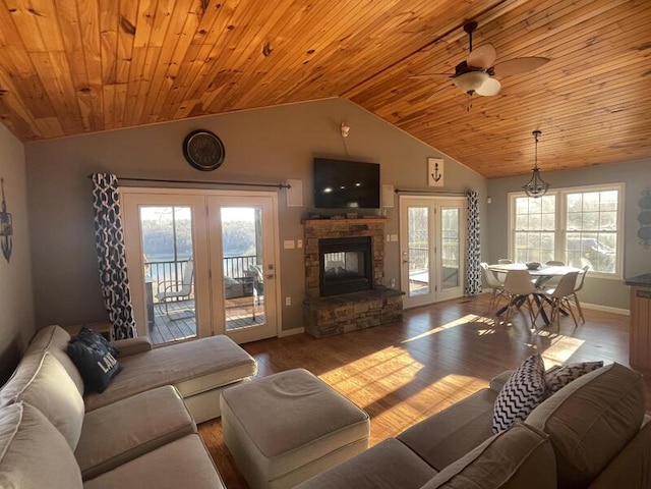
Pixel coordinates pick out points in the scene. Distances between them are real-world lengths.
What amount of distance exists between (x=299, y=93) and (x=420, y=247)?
3540mm

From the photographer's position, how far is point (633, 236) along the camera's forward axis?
18.0 feet

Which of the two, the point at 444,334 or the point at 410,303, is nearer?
the point at 444,334

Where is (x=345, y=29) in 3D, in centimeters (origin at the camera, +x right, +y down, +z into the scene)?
(16, -171, 277)

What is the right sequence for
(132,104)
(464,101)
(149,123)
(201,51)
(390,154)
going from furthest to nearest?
(390,154) → (464,101) → (149,123) → (132,104) → (201,51)

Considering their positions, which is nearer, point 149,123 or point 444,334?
point 149,123

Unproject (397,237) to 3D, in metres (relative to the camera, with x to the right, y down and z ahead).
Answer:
(1.26, -0.12, 6.12)

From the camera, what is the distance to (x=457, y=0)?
2732mm

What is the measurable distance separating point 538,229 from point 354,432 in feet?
20.9

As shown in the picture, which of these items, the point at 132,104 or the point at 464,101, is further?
the point at 464,101

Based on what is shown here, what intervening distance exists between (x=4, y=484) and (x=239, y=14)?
93.6 inches

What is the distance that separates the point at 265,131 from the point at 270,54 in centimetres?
191

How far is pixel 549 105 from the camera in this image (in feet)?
14.1

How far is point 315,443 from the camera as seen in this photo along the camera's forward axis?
186 cm

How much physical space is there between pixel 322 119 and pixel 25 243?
3.84m

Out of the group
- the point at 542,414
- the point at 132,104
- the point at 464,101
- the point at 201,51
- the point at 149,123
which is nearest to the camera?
the point at 542,414

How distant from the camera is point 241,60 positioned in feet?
9.19

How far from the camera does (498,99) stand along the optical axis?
4395mm

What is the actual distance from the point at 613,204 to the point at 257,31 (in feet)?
20.5

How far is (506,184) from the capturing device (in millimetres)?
7203

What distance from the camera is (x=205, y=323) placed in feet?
14.5

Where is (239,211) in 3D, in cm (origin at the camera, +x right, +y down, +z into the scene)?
(-114, -44, 461)

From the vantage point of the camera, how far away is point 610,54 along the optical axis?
10.8 feet
